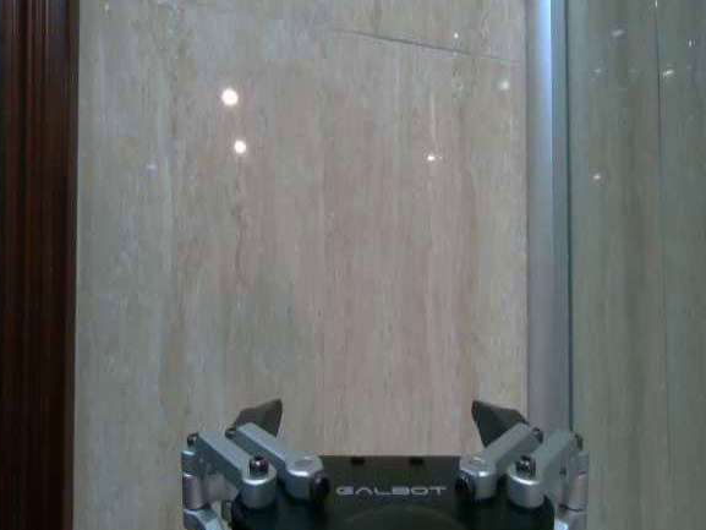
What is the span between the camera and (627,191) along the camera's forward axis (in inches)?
20.36

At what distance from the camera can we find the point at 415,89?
1.586 ft

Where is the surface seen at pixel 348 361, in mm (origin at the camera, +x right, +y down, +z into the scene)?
(-5, 83, 450)

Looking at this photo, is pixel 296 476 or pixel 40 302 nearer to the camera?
pixel 296 476

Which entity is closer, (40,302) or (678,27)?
(40,302)

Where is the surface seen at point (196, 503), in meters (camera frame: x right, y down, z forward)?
(-0.060, 0.069, 0.150)

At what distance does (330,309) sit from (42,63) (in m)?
0.330

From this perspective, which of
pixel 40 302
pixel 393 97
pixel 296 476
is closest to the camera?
pixel 296 476

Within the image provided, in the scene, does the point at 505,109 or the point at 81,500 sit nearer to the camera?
the point at 81,500

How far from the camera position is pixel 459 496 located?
0.124 meters

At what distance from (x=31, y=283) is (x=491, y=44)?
1.786ft

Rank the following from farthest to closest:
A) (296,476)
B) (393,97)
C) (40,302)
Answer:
(393,97) → (40,302) → (296,476)

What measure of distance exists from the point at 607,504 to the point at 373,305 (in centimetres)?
37.0

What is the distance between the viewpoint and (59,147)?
0.376m

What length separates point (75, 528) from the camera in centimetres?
38.3

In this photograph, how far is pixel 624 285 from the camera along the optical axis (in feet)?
1.669

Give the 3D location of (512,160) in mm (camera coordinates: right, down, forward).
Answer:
(205, -100, 509)

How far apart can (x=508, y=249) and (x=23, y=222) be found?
1.709ft

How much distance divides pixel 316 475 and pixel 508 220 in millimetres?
444

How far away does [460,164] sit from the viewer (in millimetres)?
493

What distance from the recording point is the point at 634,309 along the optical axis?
51.5cm

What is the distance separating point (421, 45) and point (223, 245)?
11.63 inches

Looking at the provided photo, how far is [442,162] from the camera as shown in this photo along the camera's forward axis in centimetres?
48.7
